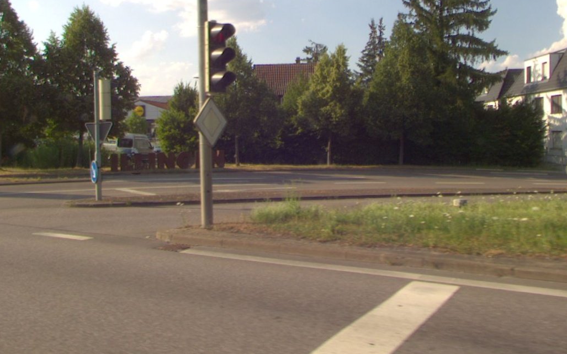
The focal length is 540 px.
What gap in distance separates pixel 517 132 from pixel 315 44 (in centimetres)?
3428

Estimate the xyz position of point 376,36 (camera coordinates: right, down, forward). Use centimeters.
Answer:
(1041, -1518, 6012)

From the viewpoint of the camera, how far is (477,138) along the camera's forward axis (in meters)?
42.7

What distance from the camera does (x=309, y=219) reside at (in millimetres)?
9204

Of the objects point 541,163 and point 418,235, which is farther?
point 541,163

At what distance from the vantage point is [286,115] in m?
35.3

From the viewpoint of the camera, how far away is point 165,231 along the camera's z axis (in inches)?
359

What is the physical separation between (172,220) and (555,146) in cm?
4392

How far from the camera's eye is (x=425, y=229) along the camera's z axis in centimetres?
748

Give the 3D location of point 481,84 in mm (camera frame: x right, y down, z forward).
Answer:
(14102, -6384, 38911)

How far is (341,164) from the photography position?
41319mm

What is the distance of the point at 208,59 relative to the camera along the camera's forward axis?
8.68 meters

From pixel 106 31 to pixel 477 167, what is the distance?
27247mm

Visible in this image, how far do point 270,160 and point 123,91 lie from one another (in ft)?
42.2

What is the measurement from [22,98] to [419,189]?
2060cm

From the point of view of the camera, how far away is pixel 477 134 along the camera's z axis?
4268 cm

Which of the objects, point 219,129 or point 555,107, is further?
point 555,107

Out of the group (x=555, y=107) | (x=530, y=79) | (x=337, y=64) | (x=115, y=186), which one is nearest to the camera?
(x=115, y=186)

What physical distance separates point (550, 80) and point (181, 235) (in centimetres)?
4746

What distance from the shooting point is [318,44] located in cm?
6916

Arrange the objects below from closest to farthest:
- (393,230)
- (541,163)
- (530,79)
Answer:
1. (393,230)
2. (541,163)
3. (530,79)

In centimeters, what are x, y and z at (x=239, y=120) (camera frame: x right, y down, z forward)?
(-274, -344, 3389)
